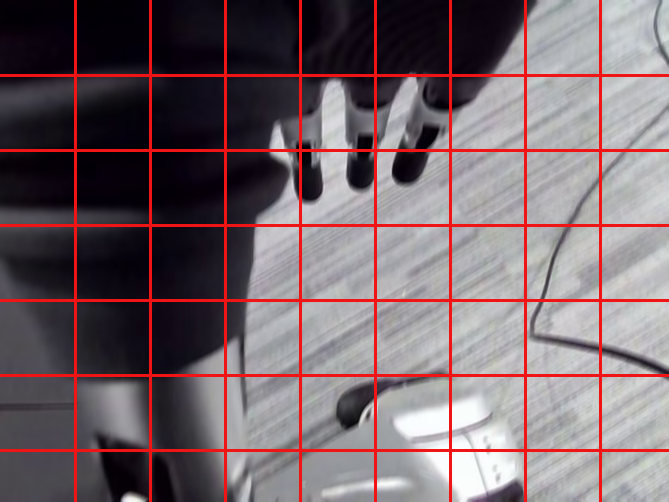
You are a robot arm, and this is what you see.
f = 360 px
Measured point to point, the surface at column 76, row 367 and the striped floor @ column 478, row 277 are 0.674 meters apart.
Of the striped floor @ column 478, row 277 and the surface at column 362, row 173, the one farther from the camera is the striped floor @ column 478, row 277.
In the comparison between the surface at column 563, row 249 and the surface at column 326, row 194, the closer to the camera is the surface at column 563, row 249.
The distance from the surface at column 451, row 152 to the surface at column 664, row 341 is 0.481 meters.
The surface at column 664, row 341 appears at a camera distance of 0.592 meters.
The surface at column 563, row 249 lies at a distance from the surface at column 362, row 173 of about 0.623 meters.
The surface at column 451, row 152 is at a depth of 0.764 meters.
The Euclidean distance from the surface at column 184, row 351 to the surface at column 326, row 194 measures 0.713 meters.
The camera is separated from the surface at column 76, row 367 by 0.067 meters.
